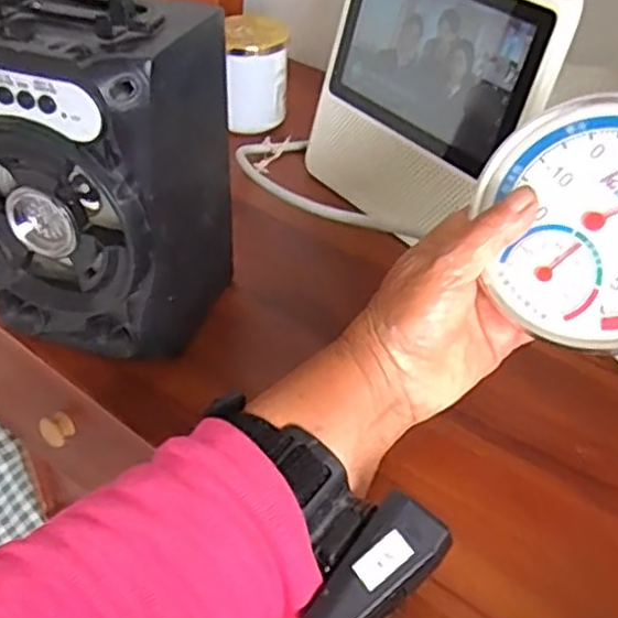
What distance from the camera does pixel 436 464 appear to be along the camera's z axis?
1.319 ft

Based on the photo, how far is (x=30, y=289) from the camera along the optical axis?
44.3cm

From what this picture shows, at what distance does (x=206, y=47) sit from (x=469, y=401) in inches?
9.28

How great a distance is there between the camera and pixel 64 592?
0.899ft

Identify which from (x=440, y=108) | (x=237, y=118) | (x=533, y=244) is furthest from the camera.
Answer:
(x=237, y=118)

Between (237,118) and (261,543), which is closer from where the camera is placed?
(261,543)

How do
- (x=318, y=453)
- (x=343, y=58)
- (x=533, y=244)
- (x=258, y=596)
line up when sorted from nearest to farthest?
(x=258, y=596), (x=318, y=453), (x=533, y=244), (x=343, y=58)

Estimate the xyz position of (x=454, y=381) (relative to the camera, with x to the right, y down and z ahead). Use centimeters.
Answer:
(7.2, 3.6, 38.6)

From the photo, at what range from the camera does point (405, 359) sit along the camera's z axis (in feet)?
1.208

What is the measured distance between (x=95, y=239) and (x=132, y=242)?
0.97 inches

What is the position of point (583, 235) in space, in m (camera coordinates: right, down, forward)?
(0.130, -0.035, 0.367)

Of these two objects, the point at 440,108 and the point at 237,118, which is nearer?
the point at 440,108

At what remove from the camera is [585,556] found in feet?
1.252

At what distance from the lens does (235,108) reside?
2.120 feet

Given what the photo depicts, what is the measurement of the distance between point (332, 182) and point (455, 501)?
30.8cm

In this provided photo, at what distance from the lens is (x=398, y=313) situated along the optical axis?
36.6 centimetres

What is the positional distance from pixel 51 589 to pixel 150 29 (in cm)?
25.3

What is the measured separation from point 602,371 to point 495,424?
82 millimetres

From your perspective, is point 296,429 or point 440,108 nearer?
point 296,429

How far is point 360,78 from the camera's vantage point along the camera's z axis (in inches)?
22.74

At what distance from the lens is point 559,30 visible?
44.5 centimetres

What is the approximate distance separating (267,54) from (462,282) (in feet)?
1.124

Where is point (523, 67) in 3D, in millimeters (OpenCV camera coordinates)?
(129, -145, 462)
